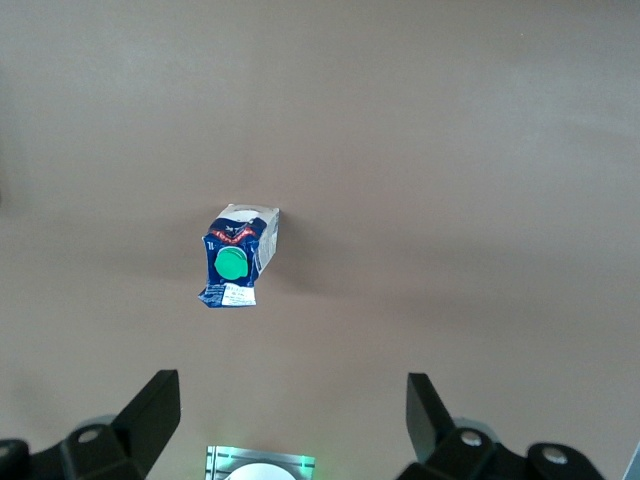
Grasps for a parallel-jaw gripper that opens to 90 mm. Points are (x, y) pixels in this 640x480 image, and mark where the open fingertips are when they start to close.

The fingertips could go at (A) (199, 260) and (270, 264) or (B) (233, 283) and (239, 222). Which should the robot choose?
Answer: A

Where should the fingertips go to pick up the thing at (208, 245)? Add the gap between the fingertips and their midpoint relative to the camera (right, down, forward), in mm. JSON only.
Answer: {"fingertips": [[202, 260], [267, 263]], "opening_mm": 71, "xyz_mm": [-96, 22, 423]}

